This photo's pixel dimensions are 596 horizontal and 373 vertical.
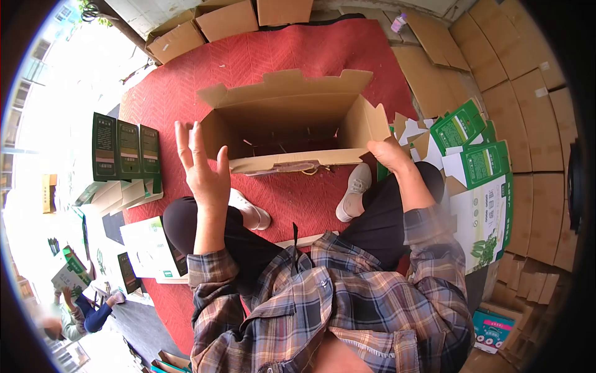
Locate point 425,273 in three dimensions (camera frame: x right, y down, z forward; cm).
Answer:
(21.4, 14.2, 22.7)

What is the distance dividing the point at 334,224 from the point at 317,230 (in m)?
0.075

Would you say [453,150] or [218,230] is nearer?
[218,230]

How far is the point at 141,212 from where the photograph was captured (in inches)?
30.52

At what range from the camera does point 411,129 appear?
2.108ft

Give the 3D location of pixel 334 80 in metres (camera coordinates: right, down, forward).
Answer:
(0.084, -0.210, 0.333)

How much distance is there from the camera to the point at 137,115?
0.779m

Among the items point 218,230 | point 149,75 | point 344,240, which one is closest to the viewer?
point 218,230

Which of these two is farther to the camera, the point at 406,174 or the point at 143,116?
the point at 143,116

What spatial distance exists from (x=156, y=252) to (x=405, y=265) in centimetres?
91.6

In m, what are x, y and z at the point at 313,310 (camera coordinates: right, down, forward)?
(0.030, 0.175, 0.223)

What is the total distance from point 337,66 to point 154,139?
92.2 cm

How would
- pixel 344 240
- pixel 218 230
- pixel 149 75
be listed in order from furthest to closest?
pixel 149 75, pixel 344 240, pixel 218 230

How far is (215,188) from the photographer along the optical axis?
27.3 cm

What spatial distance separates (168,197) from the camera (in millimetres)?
758

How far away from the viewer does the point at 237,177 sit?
75.2 centimetres

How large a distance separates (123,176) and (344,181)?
0.879m

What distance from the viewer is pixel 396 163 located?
317mm

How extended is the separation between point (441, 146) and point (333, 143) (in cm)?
43.5

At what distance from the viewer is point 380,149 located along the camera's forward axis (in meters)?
0.334

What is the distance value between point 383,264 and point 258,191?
538 millimetres

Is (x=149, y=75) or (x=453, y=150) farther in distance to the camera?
(x=149, y=75)

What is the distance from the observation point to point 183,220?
0.349 m
